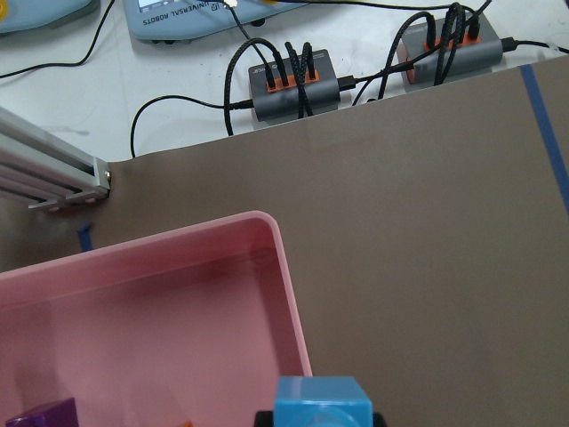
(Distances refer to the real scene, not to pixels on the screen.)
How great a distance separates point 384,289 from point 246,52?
0.327 meters

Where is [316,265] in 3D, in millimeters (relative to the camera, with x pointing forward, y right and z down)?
(337, 25, 44)

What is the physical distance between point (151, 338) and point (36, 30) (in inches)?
17.54

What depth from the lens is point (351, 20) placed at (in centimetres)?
48.6

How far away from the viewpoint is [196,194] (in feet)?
1.174

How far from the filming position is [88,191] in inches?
13.46

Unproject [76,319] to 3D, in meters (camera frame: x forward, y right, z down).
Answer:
(0.349, -0.177, 0.091)

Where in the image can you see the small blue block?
(322,399)

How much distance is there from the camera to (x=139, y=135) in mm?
490

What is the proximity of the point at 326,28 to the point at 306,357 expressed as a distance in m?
0.398

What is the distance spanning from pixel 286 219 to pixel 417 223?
10.7cm

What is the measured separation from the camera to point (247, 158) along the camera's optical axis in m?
0.359

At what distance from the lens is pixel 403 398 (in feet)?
1.026

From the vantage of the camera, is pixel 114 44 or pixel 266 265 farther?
pixel 114 44

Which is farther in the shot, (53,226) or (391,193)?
(53,226)

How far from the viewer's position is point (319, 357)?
32.4 cm

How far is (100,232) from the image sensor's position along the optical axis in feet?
1.180

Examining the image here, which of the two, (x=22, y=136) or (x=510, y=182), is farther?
(x=510, y=182)
